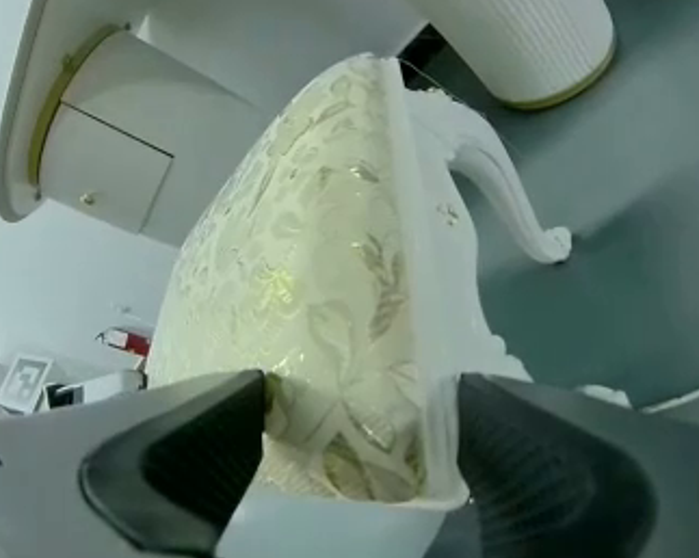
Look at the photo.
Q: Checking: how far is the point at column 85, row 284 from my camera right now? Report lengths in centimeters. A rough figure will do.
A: About 117 cm
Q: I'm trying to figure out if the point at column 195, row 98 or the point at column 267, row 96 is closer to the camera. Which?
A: The point at column 195, row 98
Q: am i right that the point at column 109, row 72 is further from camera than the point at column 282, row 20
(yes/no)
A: No
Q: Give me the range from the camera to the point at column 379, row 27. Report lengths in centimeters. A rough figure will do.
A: About 73 cm
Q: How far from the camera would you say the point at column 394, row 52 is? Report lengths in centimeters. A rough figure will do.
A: About 79 cm
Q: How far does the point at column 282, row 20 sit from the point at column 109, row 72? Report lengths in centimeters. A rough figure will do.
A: About 50 cm
